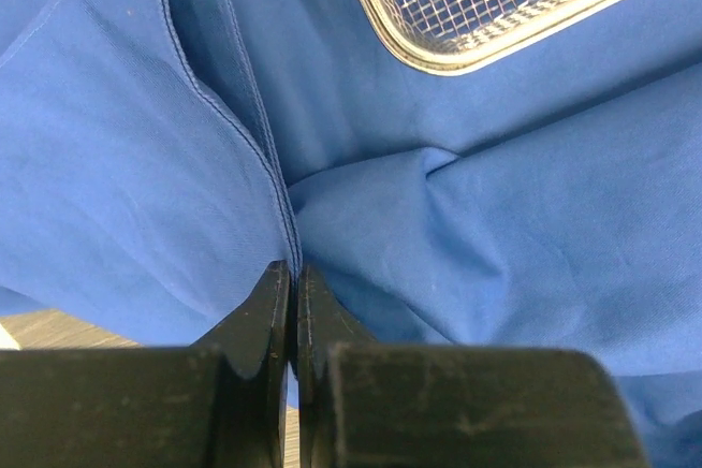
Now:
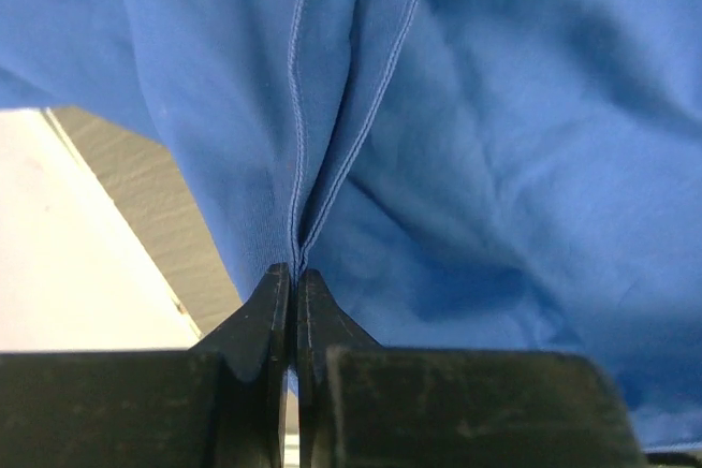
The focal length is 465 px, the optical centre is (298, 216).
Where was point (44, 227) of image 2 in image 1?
out of view
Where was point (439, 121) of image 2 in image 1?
hidden
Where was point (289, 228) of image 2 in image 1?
moved
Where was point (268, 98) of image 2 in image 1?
hidden
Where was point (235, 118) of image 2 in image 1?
hidden
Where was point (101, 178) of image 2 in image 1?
hidden
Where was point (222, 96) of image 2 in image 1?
hidden
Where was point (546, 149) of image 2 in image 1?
hidden
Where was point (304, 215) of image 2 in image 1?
moved
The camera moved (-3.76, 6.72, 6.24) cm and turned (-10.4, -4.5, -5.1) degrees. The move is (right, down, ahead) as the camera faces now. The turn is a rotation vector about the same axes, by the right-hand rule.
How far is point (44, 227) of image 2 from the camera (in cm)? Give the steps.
Same point in image 1: out of view, so can't triangulate
Estimated depth ≈ 38.8 cm
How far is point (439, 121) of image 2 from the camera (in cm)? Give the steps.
Same point in image 1: hidden, so can't triangulate
Estimated depth ≈ 22.7 cm
